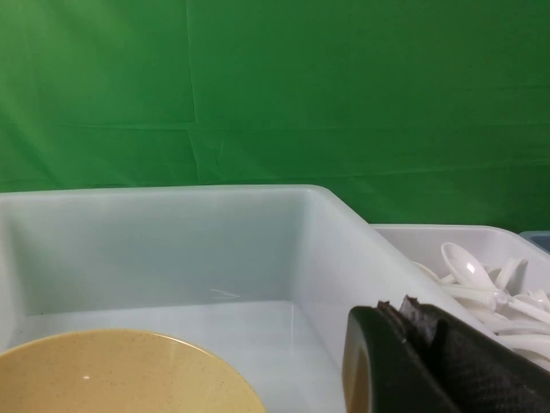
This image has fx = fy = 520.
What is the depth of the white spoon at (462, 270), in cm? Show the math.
True size ≈ 3.3 cm
Edge pixels: (453, 276), (477, 261)
Apparent size = sqrt((477 - 453)^2 + (276 - 261)^2) = 28 px
Depth = focal length * true size / apparent size = 520 * 3.3 / 28 = 61.3 cm
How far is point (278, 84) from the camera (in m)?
0.591
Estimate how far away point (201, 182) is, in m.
0.628
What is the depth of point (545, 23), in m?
0.583
